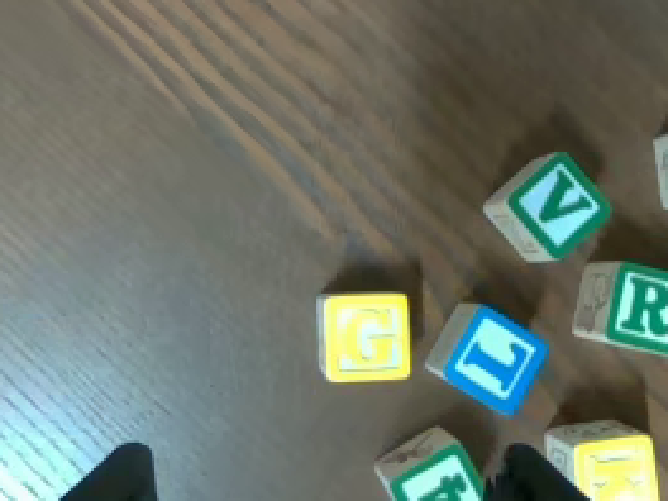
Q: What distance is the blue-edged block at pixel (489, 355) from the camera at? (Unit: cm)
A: The camera is 29.4 centimetres from the blue-edged block at pixel (489, 355).
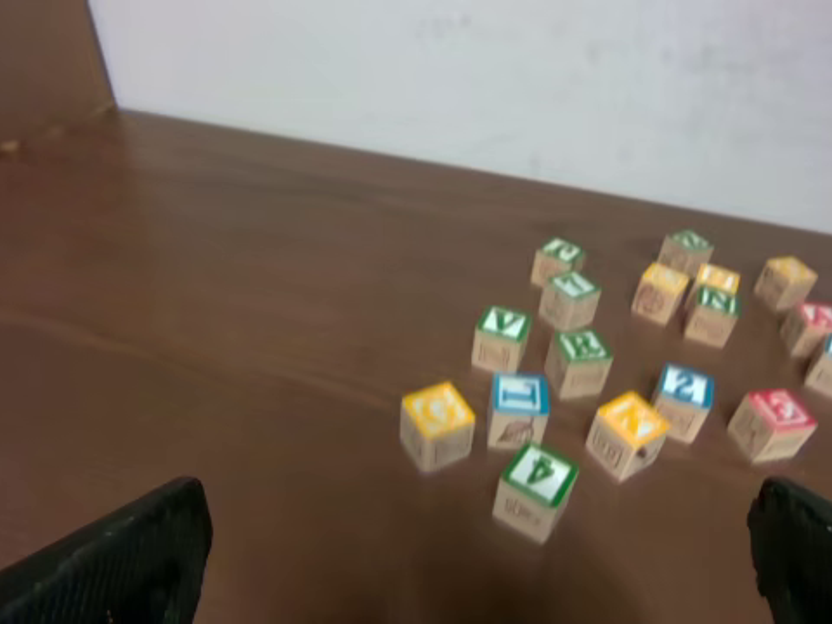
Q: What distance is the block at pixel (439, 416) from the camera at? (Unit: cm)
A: The camera is 29.2 centimetres from the block at pixel (439, 416).
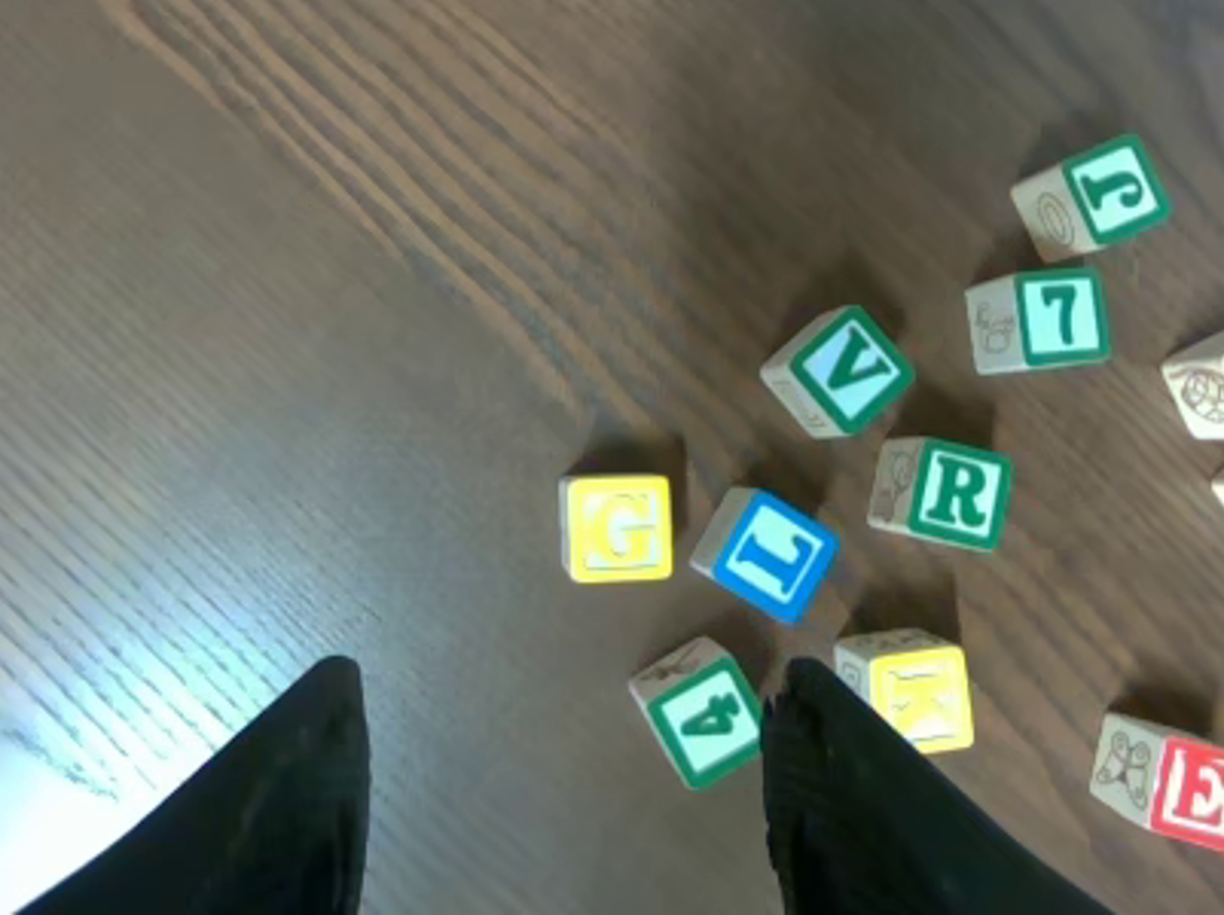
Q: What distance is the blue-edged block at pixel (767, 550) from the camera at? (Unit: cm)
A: The camera is 29.4 centimetres from the blue-edged block at pixel (767, 550).
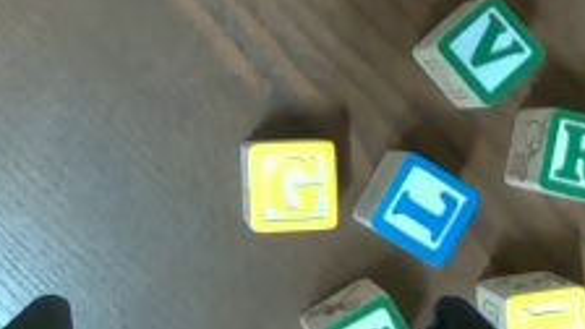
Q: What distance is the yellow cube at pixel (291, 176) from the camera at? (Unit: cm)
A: The camera is 29.1 centimetres from the yellow cube at pixel (291, 176).
